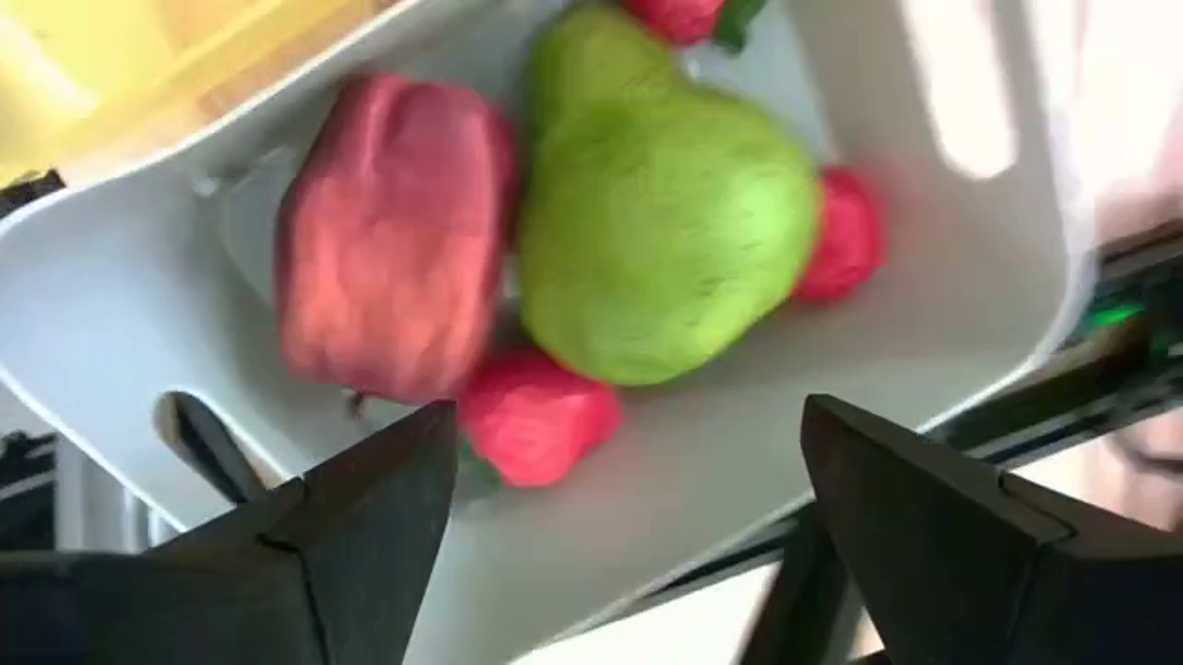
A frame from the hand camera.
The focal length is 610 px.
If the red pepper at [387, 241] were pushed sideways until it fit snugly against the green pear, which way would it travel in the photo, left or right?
right
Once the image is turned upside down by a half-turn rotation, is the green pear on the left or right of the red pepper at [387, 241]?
left
